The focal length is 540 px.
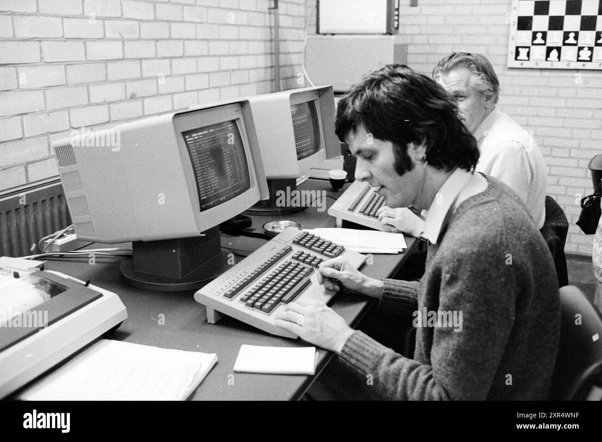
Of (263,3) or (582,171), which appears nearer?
(263,3)

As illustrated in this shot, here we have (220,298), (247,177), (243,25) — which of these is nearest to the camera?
(220,298)

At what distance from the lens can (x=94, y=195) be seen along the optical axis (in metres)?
1.45

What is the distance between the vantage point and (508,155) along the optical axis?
201cm

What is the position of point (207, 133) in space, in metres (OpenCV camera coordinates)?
(-0.27, -0.25, 1.56)

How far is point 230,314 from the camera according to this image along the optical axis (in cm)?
128

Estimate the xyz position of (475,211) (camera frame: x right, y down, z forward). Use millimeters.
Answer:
(354, -19, 1091)

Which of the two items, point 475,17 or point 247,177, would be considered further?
point 475,17

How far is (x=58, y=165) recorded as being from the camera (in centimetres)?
144

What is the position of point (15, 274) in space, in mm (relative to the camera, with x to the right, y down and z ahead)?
(-669, 126, 1263)

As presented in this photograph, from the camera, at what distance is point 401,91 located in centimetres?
119

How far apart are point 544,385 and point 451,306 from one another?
0.31 meters

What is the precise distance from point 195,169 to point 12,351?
26.8 inches

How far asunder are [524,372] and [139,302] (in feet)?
3.11

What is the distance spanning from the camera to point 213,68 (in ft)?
9.27

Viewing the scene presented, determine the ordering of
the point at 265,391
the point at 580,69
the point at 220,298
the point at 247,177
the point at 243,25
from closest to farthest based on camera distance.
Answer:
the point at 265,391, the point at 220,298, the point at 247,177, the point at 243,25, the point at 580,69

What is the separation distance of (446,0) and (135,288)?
3.37 metres

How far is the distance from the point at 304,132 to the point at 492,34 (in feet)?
7.34

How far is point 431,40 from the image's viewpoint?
4020mm

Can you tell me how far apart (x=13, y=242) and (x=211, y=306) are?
0.84 metres

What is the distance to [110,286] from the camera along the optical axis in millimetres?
1521

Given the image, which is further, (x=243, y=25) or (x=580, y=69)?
(x=580, y=69)

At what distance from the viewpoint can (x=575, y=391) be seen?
1.04 meters
